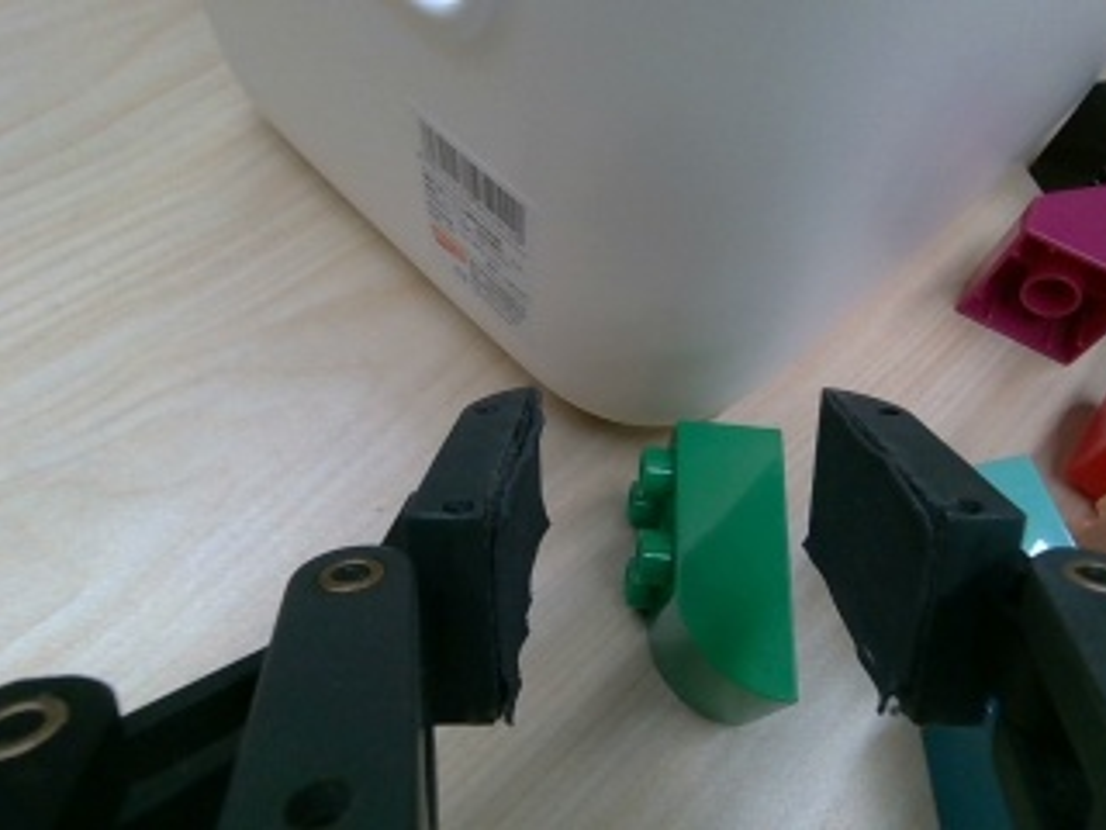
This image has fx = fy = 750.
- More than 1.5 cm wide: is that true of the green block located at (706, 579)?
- yes
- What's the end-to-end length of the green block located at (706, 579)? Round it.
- 5 cm
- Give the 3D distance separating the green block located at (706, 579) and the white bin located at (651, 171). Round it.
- 6 cm
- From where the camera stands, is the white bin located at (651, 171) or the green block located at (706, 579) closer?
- the white bin
